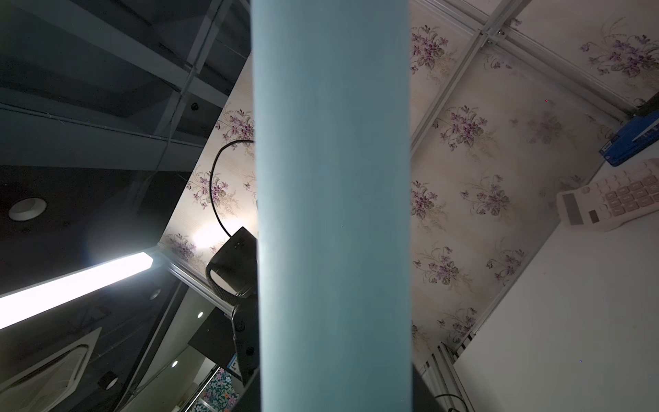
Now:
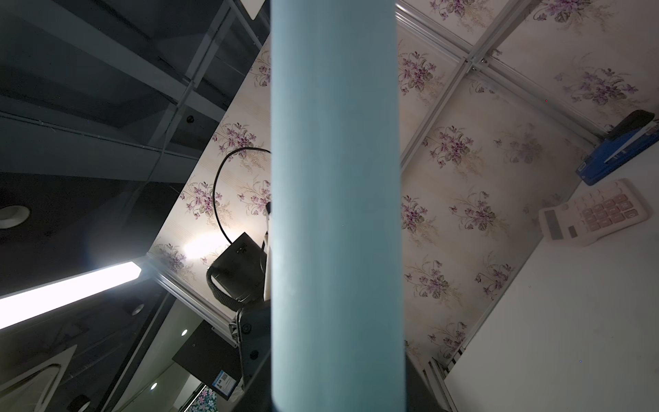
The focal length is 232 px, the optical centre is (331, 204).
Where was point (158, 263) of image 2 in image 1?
[169, 253]
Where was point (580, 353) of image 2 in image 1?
[598, 342]
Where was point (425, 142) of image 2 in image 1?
[436, 124]
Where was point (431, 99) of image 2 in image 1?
[442, 77]
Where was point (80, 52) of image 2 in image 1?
[80, 41]
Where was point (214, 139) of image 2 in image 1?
[217, 127]
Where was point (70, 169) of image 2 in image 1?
[80, 161]
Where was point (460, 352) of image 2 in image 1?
[470, 338]
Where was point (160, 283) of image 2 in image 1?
[172, 271]
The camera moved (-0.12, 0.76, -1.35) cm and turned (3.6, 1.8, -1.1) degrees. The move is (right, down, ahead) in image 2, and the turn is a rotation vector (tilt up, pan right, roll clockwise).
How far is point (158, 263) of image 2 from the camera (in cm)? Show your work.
Match in image 1: (169, 253)
Lens distortion: small
Without the rotation = (169, 253) rotated by (-3.6, -1.8, 1.1) degrees = (154, 266)
Shift in x = 154 - 158 = -4 px, too small to triangulate
Estimated depth ~ 76.9 cm
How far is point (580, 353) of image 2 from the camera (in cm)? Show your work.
Match in image 1: (598, 342)
Lens distortion: small, but non-square pixels can throw off triangulation
Estimated depth ~ 38.0 cm
